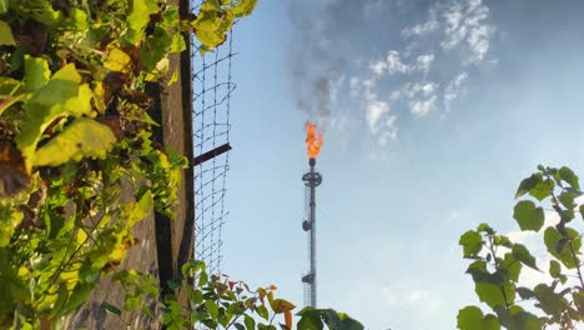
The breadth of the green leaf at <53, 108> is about 6 cm.
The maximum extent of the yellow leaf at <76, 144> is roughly 9 cm.
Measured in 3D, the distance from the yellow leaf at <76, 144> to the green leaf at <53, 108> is 5 cm.
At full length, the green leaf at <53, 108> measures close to 11 cm.
